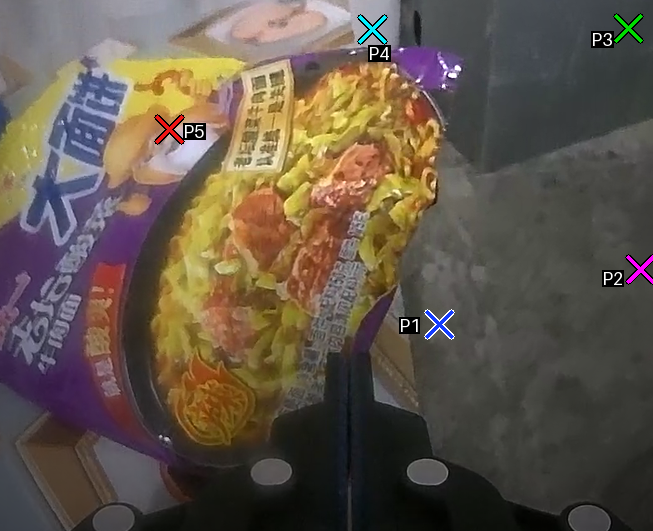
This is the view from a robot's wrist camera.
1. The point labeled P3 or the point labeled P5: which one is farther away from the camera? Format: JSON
{"result": "point labeled P3"}
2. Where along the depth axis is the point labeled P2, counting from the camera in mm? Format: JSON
{"result_mm": 672}
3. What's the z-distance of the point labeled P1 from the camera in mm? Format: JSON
{"result_mm": 662}
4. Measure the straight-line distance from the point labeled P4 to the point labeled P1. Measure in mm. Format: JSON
{"result_mm": 629}
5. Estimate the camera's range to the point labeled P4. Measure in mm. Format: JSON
{"result_mm": 955}
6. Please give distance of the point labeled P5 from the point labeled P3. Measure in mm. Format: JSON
{"result_mm": 908}
